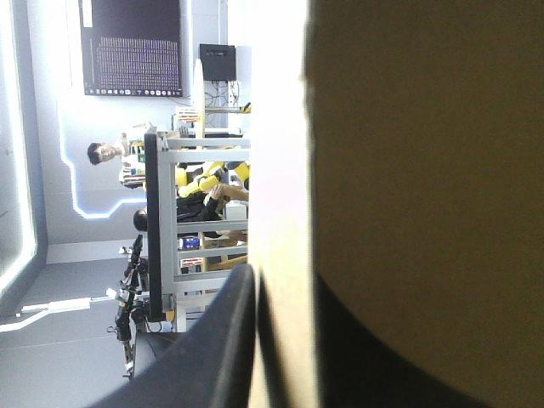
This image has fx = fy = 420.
How far away from the viewer does the point at (148, 318) sit in meters? No need to be exact. 2.0m.
how far behind the point at (216, 303), depth-wise, is the point at (183, 184) in meters? No need to be exact. 3.4m.
How far off is the point at (293, 291) from the point at (91, 243) in meters? No need to be exact. 6.1m.
distance from camera to the point at (151, 278) in meters? No need to be exact. 1.8m.
Quick sanity check: the point at (91, 243) more than 4.5m out from the camera? Answer yes or no. Yes.
Would you say the point at (112, 246) or the point at (293, 291) is farther from the camera? The point at (112, 246).
Length of the straight line joining the point at (183, 184) and the point at (216, 303) in meters? No need to be exact. 3.5m.
How far is it from the point at (148, 318) over to the point at (112, 246) in meters? No need to be exact. 4.0m.
